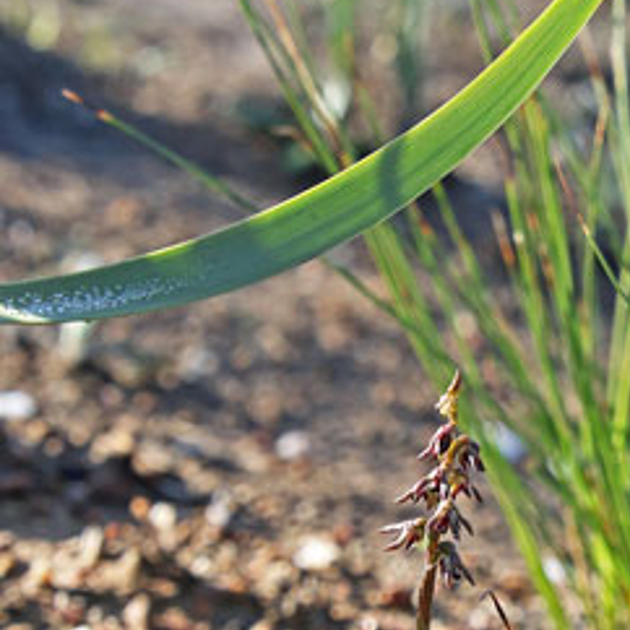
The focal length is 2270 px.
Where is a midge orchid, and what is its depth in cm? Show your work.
Position in the image: (443, 493)
Edges: (443, 581), (459, 373)
Size in pixels = sqrt((459 - 443)**2 + (581 - 373)**2) = 209 px
Physical size ~ 2.0 cm
Depth = focal length * physical size / size in pixels = 2270 * 2.0 / 209 = 21.7 cm
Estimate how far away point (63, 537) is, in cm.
39.4
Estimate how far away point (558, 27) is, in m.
0.23
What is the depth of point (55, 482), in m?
0.41
